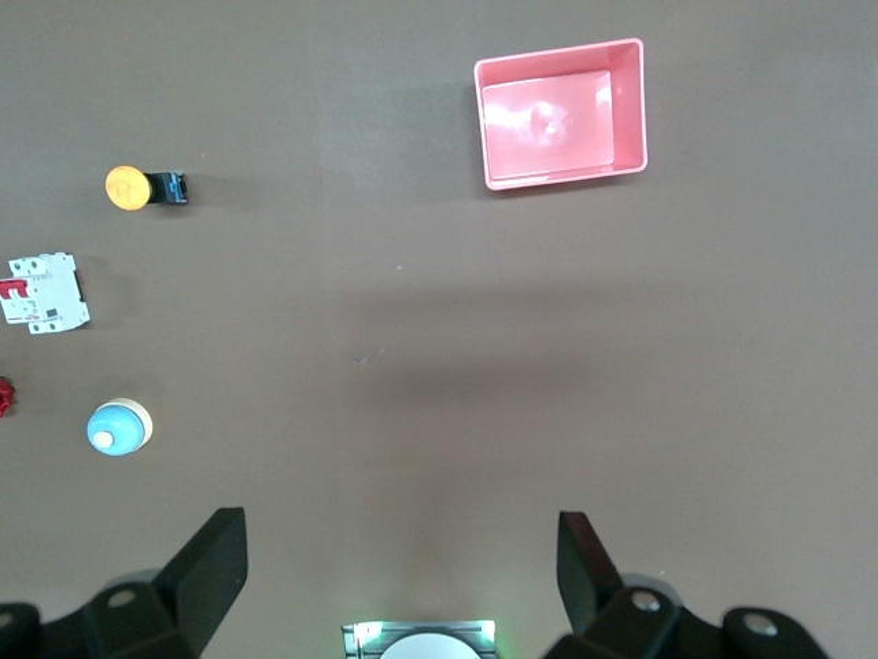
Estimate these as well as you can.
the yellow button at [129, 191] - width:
1.5in
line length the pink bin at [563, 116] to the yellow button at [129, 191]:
16.3in
